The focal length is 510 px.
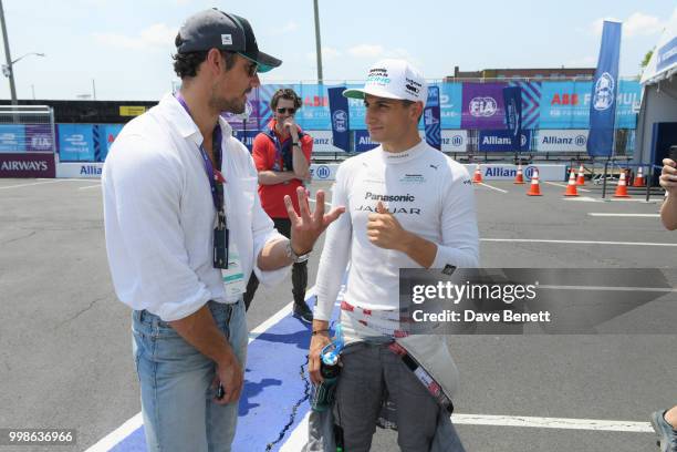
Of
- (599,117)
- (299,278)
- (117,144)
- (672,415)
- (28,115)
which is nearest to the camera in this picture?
(117,144)

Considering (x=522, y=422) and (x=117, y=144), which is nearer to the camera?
(x=117, y=144)

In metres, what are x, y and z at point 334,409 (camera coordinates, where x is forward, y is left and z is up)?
(2.19, 0.02, -0.79)

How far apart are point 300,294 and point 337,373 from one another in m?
2.90

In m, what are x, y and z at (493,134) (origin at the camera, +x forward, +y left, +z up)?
(21.69, -6.61, 3.88)

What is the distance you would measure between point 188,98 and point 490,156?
880 inches

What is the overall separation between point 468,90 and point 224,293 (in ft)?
70.8

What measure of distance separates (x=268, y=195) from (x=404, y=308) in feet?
8.86

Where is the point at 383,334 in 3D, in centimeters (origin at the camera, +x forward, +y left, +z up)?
(211, -19, -45)

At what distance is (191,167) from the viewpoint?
1641 millimetres

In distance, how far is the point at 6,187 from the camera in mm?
16781

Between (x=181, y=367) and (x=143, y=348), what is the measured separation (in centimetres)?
15

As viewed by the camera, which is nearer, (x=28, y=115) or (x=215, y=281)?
(x=215, y=281)

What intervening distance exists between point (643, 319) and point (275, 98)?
419 centimetres

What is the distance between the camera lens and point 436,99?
805 inches

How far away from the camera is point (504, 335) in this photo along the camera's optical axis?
472cm

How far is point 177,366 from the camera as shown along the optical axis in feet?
5.55

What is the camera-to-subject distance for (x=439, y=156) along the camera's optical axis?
2.19m

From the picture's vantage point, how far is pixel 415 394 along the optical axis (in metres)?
2.04

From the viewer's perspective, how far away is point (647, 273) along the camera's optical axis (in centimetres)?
676

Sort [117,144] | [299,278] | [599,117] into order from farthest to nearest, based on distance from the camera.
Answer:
1. [599,117]
2. [299,278]
3. [117,144]

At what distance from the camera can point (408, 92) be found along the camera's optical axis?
2145 millimetres
